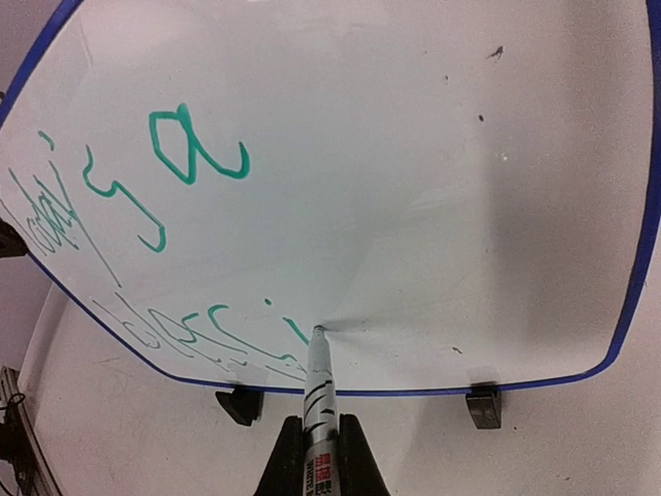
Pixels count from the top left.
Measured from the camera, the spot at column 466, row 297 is 0.108m away.
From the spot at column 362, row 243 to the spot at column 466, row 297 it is 0.040m.
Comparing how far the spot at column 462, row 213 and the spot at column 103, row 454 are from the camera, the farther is the spot at column 103, row 454.
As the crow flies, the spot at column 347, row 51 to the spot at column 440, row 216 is 0.047m.
